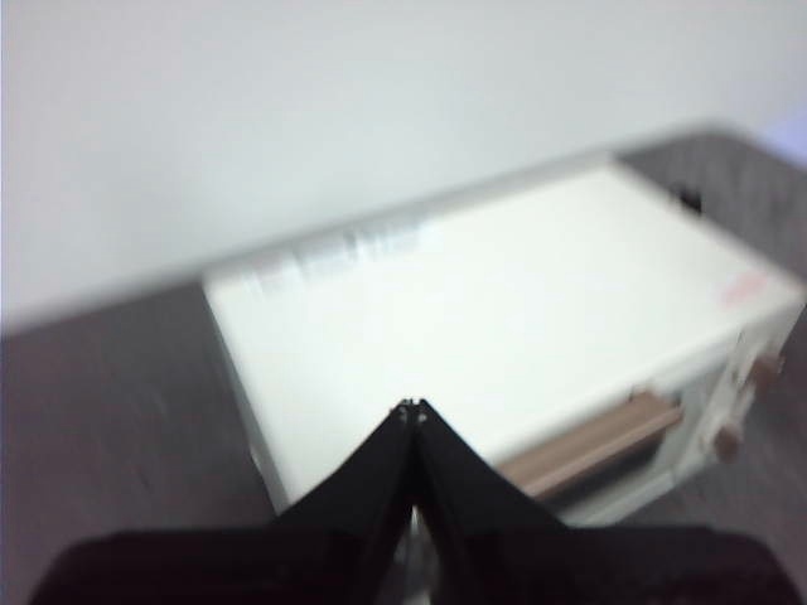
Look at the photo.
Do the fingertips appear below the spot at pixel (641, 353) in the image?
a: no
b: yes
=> b
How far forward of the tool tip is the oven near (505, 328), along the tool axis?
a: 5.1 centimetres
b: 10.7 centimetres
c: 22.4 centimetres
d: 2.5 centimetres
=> c
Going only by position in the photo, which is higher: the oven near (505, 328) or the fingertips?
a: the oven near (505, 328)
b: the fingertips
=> a
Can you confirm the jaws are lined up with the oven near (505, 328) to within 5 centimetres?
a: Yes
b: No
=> b
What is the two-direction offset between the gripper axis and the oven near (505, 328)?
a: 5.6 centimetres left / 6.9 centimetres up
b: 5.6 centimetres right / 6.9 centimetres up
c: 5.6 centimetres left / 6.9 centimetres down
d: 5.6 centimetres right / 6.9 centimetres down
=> d
